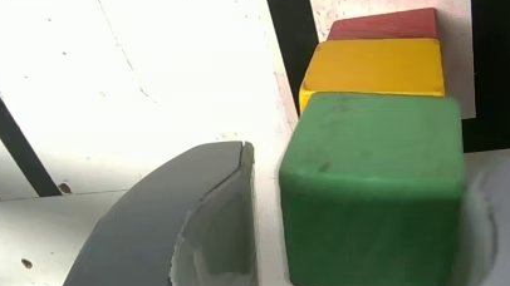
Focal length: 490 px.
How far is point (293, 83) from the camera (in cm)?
23.0
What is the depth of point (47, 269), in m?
0.38
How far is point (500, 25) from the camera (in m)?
0.19
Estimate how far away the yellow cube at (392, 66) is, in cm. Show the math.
Physical size ≈ 4.1 cm
Opposite edges: (306, 76), (441, 62)
Size in the image = √((441 - 306)² + (76 - 62)²) = 136 px
Distance from the camera = focal length × physical size / size in the image = 490 × 4.1 / 136 = 14.8 cm
